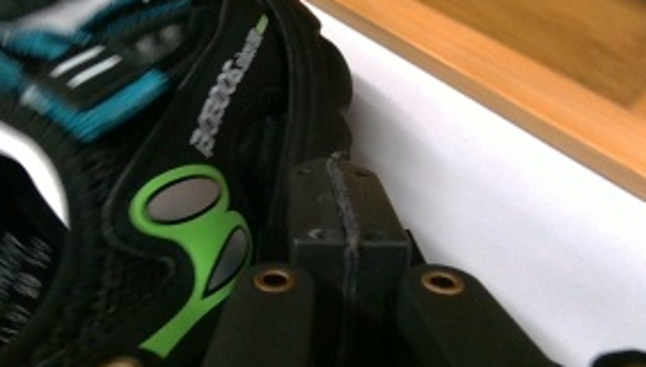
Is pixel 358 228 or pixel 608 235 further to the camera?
pixel 608 235

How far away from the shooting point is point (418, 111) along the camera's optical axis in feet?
0.600

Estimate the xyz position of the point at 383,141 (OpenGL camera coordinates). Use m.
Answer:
(0.021, 0.015, -0.178)

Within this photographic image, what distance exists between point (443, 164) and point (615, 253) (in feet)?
0.181

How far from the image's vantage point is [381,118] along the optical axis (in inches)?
7.20

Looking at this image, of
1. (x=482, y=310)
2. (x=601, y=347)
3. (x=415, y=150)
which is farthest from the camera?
(x=415, y=150)

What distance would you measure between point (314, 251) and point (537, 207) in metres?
0.109

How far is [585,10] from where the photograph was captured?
191 millimetres

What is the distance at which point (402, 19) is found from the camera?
194 mm

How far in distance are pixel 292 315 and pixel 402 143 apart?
0.122 meters

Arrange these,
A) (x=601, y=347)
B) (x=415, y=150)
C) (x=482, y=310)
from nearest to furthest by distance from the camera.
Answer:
(x=482, y=310), (x=601, y=347), (x=415, y=150)

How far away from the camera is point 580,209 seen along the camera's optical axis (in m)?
0.160

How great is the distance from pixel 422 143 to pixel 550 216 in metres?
0.046

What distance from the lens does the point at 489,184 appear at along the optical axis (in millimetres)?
167

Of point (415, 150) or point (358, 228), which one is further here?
point (415, 150)

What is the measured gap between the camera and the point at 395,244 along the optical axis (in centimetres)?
7.7

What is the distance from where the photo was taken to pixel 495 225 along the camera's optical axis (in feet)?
0.525

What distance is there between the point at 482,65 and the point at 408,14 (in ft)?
0.119

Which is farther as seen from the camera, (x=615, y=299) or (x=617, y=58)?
(x=617, y=58)

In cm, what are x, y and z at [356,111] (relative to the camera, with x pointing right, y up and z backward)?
(1.2, 2.7, -18.6)

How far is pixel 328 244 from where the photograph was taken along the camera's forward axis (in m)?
0.076

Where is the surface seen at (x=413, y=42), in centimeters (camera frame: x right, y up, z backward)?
(3.3, 5.3, -18.8)

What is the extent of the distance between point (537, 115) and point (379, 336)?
117mm
